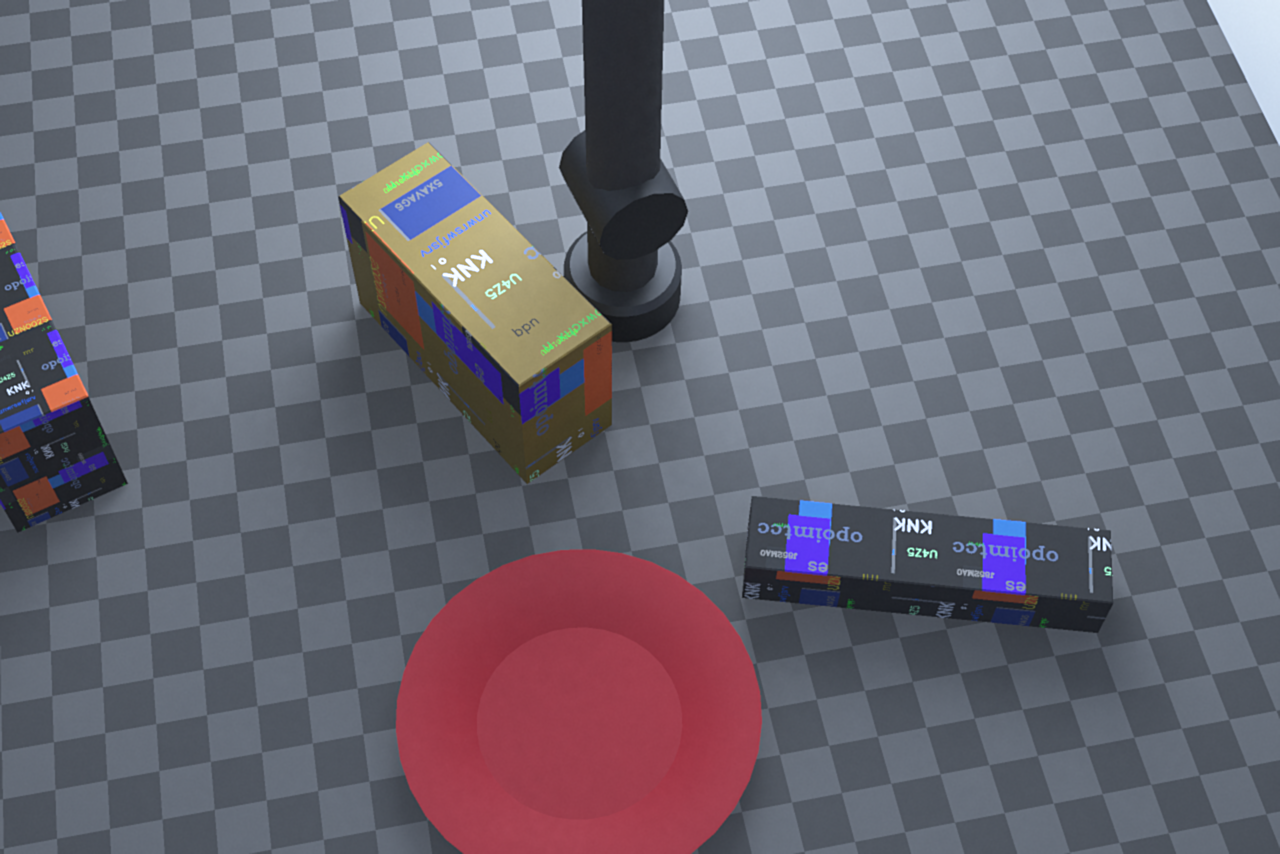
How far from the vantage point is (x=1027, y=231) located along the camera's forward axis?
1.15 m

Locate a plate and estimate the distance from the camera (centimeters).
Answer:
(579, 710), 97.2 centimeters

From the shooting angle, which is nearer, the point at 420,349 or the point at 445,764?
the point at 445,764

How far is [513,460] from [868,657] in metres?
0.23

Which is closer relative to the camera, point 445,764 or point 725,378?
point 445,764

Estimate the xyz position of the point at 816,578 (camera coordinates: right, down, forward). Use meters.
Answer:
(0.095, 0.082, 0.983)

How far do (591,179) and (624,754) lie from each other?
312mm

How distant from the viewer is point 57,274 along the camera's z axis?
112.4 centimetres

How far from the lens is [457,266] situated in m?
1.00

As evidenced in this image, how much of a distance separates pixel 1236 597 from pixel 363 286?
0.53m

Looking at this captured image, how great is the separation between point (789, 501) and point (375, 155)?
37.5 centimetres

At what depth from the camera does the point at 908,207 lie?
1.16 meters

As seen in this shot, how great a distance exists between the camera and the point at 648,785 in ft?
3.12

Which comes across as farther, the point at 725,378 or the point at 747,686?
the point at 725,378

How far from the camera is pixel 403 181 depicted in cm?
103.2

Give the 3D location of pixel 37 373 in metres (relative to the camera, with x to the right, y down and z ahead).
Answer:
(-0.321, -0.029, 0.973)

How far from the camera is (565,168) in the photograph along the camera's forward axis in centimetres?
102.9

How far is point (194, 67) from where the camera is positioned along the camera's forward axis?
47.83 inches
